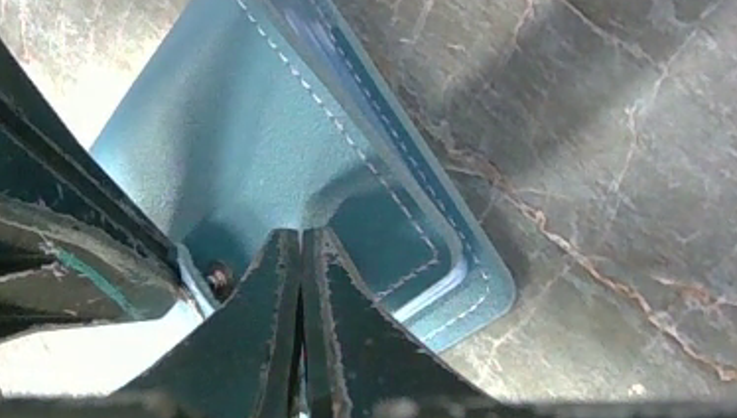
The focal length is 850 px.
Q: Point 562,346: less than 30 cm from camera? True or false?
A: True.
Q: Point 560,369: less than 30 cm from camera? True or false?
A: True.
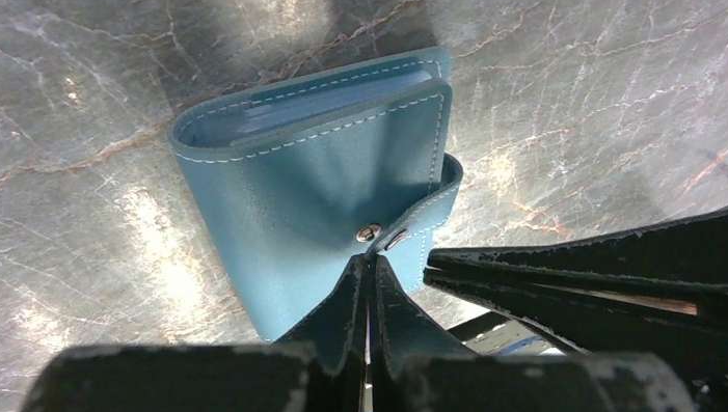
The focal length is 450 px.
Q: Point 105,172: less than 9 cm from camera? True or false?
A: False.
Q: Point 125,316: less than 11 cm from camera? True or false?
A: False.
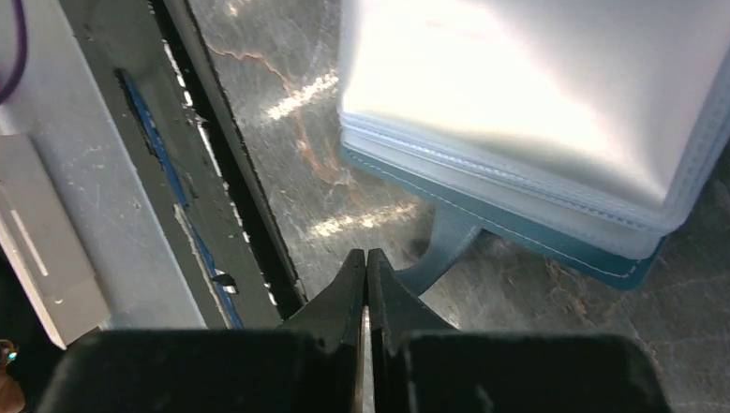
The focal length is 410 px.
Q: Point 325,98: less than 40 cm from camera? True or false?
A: True.
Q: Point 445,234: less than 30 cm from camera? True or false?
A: True.
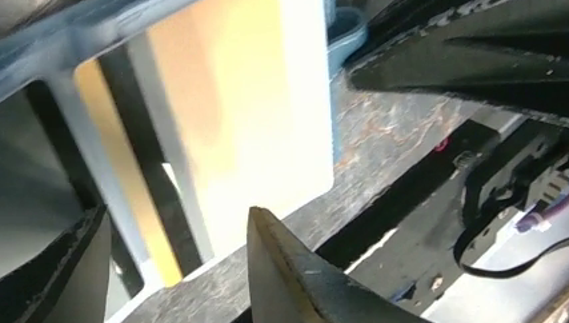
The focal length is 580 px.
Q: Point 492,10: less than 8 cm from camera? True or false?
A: False.
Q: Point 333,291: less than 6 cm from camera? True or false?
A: False.
